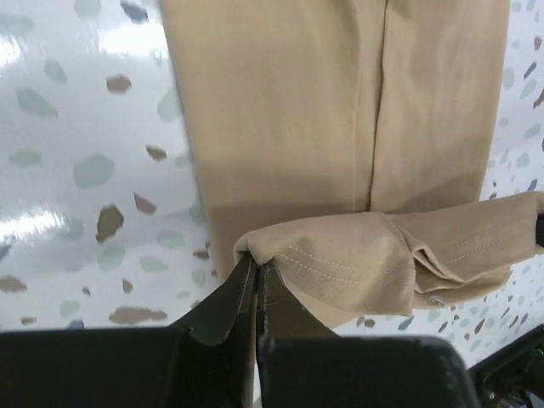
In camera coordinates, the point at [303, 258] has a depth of 147 mm.
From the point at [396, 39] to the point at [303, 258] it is 149 mm.
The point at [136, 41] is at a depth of 148 mm.
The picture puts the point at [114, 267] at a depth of 177 mm.
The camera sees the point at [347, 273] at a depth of 158 mm.
